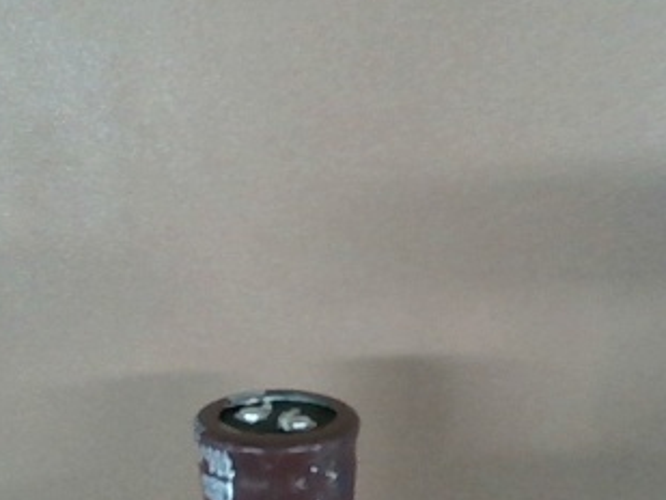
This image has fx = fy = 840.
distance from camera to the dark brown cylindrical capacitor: 5.4 inches
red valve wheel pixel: Not in the image
